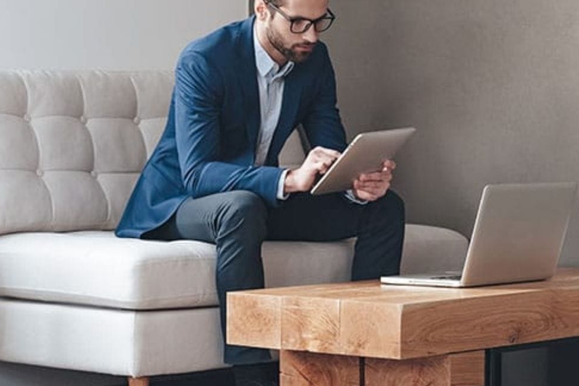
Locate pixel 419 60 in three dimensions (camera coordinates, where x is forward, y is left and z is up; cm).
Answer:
(453, -38, 39)

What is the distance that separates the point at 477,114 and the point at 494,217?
42.5 inches

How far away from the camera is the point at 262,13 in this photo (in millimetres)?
3837

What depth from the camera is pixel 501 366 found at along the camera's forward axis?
171 inches

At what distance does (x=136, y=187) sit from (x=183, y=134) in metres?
0.26

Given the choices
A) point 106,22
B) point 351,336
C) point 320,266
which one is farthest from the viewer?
point 106,22

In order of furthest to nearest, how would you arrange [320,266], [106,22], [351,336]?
1. [106,22]
2. [320,266]
3. [351,336]

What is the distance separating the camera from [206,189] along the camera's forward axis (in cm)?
373

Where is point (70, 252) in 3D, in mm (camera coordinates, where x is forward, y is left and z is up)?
(3660, 518, -142)

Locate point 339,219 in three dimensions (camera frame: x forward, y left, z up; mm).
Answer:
(3905, -128, -66)

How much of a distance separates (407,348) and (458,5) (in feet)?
5.20

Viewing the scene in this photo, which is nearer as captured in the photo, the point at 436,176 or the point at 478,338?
the point at 478,338

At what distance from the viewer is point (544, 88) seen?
424 centimetres

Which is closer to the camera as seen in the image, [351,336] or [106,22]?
[351,336]

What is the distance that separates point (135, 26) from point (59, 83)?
1.92 feet

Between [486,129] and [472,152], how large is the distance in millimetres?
81

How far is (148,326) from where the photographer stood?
3530mm

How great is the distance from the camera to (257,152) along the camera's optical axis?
12.9 ft

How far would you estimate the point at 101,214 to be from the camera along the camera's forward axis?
4.17m

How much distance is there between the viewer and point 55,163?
13.5ft

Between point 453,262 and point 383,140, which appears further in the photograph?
point 453,262

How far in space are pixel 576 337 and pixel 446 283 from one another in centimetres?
35

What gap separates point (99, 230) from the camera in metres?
4.19
